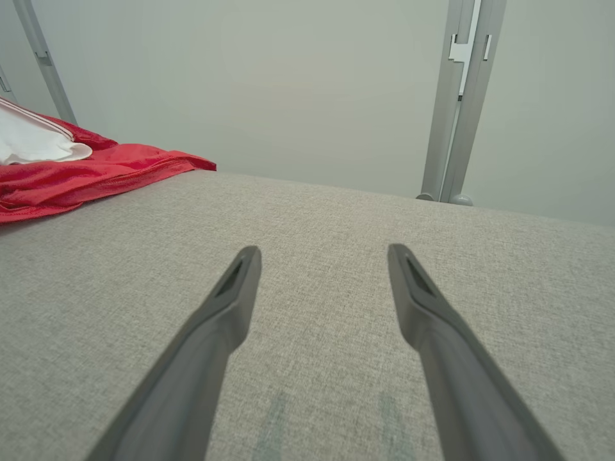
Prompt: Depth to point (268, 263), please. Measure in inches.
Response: 8.9 in

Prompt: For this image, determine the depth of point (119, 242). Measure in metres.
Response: 0.259 m

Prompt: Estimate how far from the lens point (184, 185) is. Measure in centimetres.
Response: 36.5 cm

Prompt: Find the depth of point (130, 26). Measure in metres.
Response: 0.668 m

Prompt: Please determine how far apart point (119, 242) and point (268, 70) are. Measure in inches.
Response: 18.5 in

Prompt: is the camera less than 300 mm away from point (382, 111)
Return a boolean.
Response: false

